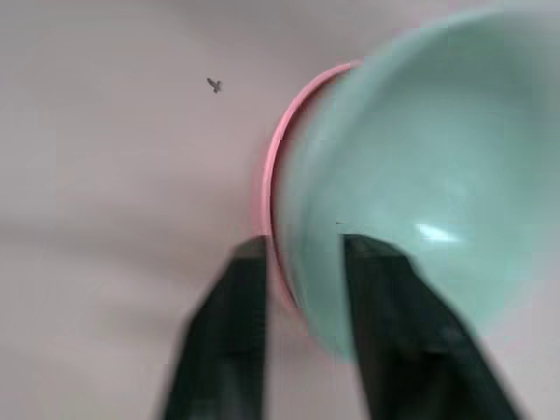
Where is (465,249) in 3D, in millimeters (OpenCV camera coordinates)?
(88, 19, 159)

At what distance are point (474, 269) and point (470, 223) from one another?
0.024 m

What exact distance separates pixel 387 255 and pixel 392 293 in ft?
0.037

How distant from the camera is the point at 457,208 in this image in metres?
0.151

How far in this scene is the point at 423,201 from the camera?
146mm

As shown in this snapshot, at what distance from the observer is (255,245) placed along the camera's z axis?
92 millimetres

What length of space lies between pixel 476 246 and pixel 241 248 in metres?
0.121

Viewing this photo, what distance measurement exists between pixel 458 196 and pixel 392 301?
101 mm

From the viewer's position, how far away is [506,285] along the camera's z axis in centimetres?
16.6

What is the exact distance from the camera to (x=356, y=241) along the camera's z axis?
88mm

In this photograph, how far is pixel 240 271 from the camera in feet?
0.256

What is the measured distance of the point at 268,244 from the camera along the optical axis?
0.097 m

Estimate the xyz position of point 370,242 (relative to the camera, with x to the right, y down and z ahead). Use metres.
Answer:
(0.024, 0.008, 0.086)

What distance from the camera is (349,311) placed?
8.5cm

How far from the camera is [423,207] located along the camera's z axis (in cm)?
14.8

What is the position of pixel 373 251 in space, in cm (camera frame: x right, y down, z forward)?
(2.3, 1.0, 8.2)
